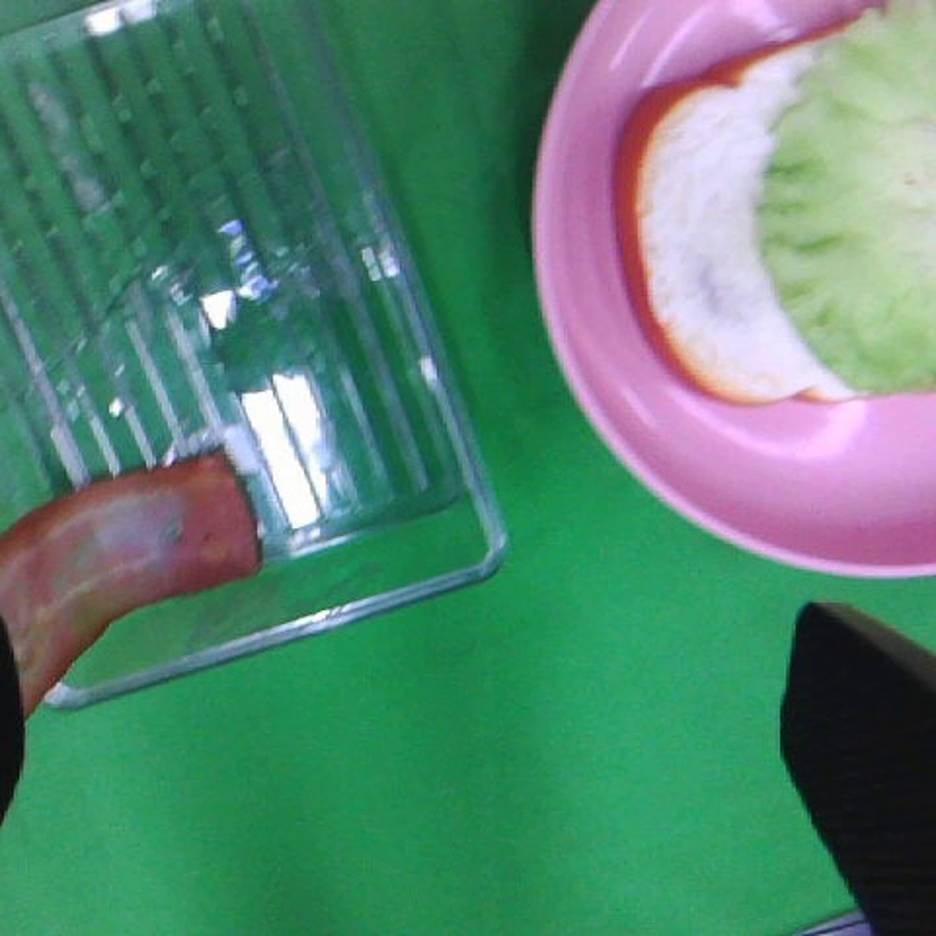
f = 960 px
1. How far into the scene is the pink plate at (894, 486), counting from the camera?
30cm from the camera.
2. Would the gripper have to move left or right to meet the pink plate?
For the pink plate, it's right.
